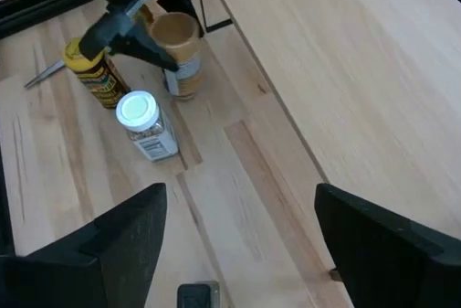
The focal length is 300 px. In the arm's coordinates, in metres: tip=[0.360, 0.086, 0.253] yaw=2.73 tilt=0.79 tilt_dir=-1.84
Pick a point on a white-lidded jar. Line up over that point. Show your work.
White-lidded jar: at (141, 117)
Where the gripper would land: (256, 251)
Offset right in the picture ≈ -0.111 m
Offset up in the picture ≈ 0.126 m
Picture right, in the arm's axes = (cos(yaw), sin(yaw)) = (cos(2.73), sin(2.73)) = (-0.916, 0.400)
Picture up, in the arm's axes = (-sin(yaw), cos(yaw)) = (-0.400, -0.916)
Move = offset right × picture right + offset up × picture up = -0.111 × (-0.916, 0.400) + 0.126 × (-0.400, -0.916) = (0.051, -0.160) m
New position = tip + move = (0.360, 0.086) + (0.051, -0.160) = (0.411, -0.074) m
Length of the move = √(0.051² + (-0.160)²) = 0.168 m
Lined up before the move (within 0.02 m)? 0.168 ≥ 0.02, so no
